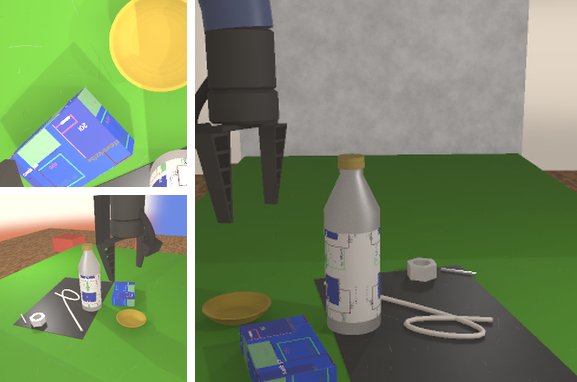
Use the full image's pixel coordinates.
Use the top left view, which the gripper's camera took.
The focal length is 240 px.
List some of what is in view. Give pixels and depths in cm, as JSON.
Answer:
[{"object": "box", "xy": [73, 148], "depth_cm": 22.5}, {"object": "bowl", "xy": [160, 41], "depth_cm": 19.5}]

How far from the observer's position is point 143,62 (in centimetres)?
20.5

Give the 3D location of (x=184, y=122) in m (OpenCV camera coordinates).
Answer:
(0.087, 0.027, 0.220)

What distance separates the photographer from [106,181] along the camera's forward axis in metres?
0.27

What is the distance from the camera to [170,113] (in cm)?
22.0

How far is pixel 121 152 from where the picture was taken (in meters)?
0.21

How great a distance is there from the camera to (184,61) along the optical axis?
0.19 m

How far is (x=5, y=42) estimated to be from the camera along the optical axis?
23.3 centimetres

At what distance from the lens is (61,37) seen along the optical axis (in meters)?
0.22

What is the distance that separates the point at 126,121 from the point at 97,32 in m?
0.09

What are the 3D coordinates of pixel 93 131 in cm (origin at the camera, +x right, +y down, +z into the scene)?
(0.0, 3.4, 21.3)

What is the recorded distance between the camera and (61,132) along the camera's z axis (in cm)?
22.1
